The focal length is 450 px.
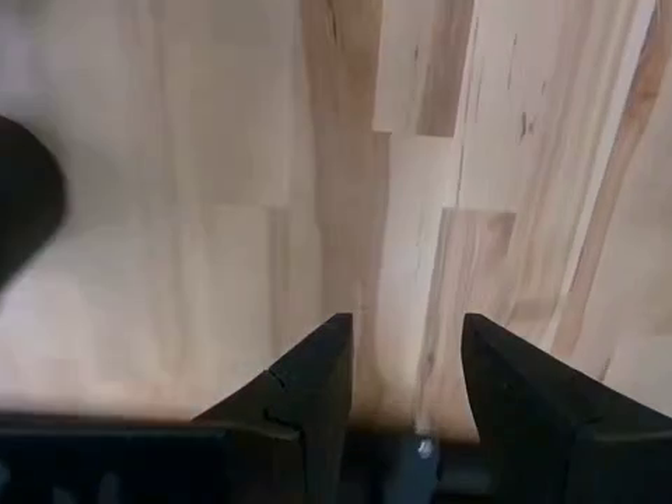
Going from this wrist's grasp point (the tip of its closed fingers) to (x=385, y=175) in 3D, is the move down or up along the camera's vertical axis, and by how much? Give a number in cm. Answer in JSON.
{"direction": "up", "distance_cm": 6.3}

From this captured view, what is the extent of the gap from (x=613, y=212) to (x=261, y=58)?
0.215 meters

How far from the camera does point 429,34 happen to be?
0.223 m

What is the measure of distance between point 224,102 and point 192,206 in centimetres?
6.4

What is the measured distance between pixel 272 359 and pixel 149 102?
0.175 m

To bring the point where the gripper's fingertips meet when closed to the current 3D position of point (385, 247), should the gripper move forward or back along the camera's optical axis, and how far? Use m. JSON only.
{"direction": "forward", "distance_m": 0.165}

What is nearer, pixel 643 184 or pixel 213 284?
pixel 643 184

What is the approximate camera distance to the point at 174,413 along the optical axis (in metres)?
0.342

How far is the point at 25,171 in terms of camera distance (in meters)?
0.241

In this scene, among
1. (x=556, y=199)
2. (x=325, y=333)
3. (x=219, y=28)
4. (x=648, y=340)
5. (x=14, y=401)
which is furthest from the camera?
(x=14, y=401)

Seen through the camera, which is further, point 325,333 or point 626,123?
point 626,123

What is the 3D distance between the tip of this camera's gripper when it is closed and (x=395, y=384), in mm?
221

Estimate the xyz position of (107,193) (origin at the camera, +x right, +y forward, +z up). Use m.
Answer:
(-0.132, 0.273, 0.034)

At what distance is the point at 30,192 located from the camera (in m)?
0.240

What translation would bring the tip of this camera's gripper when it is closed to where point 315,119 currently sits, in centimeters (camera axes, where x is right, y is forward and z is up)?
(-3.0, 13.8, 9.1)

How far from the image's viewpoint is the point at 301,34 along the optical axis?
22.9 cm

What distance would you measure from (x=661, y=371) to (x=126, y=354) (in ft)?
1.217

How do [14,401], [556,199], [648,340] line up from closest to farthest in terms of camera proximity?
1. [556,199]
2. [648,340]
3. [14,401]

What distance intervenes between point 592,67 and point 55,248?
0.325m

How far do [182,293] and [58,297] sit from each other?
0.082m

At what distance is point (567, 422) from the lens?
5.8 cm

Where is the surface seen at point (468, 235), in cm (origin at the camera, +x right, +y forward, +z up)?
(7.9, 26.6, 1.0)

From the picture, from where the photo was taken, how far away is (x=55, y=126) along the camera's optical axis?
259mm

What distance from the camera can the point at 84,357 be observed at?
12.81 inches

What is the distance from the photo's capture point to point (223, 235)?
279 millimetres

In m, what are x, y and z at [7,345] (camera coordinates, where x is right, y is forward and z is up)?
(-0.223, 0.326, -0.064)

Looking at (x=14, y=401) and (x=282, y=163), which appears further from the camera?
(x=14, y=401)
